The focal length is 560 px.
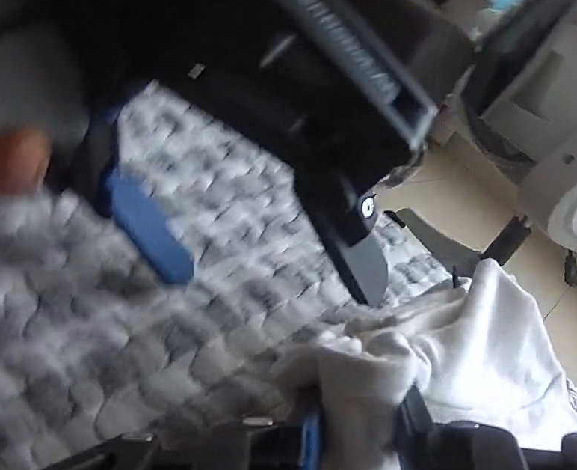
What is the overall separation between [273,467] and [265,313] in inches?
7.13

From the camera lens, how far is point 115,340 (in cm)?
21.0

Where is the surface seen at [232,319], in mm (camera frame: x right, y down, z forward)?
(-26, 39, 254)

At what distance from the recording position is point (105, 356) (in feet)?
0.67

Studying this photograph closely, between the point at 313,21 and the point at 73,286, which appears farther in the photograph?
the point at 73,286

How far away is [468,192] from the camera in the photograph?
6.513ft

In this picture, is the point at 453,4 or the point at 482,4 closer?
the point at 482,4

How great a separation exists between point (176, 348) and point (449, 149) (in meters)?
2.19

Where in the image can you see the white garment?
(477, 359)

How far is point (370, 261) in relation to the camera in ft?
0.55

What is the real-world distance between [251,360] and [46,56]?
0.16m

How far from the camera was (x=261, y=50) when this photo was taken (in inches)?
4.80

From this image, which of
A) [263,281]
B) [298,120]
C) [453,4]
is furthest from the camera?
[453,4]

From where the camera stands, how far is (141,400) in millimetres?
195

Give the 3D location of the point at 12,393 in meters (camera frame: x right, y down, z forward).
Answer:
(-0.096, 0.052, 0.168)

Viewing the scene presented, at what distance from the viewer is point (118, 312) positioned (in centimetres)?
22.2

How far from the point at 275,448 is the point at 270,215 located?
250 mm

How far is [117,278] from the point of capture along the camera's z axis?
236mm
